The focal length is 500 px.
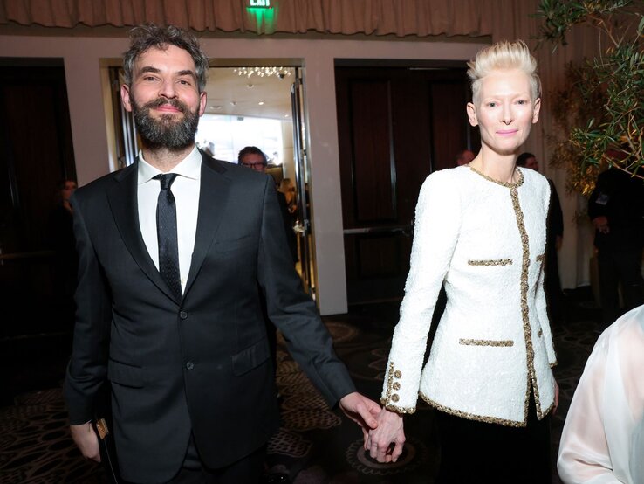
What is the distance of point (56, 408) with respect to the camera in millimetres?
3621

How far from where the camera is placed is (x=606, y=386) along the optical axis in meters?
0.79

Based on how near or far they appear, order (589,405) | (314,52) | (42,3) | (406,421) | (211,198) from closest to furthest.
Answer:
(589,405) → (211,198) → (406,421) → (42,3) → (314,52)

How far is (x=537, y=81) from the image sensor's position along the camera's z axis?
1.45m

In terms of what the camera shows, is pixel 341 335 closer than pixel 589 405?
No

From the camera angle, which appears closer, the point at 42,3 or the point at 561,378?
the point at 561,378

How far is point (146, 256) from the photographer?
51.0 inches

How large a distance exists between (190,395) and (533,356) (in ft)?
3.08

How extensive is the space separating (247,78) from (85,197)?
837cm

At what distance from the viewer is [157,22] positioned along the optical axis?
16.1 ft

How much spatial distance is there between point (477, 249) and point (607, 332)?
0.58 metres

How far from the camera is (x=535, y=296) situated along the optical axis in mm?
1536

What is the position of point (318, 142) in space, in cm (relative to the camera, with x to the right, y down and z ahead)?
(-3, -110, 561)

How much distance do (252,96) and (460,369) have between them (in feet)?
35.3

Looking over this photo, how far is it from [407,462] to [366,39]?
4.52m

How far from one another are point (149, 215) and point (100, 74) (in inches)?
174

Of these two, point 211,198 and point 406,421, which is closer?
point 211,198

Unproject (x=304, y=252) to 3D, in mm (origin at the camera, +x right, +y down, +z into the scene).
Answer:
(-213, 130, 5996)

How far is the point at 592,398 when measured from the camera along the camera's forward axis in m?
0.82

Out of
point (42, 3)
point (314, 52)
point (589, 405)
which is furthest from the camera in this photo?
point (314, 52)

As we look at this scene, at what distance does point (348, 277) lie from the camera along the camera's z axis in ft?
20.3

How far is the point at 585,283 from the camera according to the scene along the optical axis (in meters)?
6.67

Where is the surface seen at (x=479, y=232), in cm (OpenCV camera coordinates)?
(43, -3, 139)
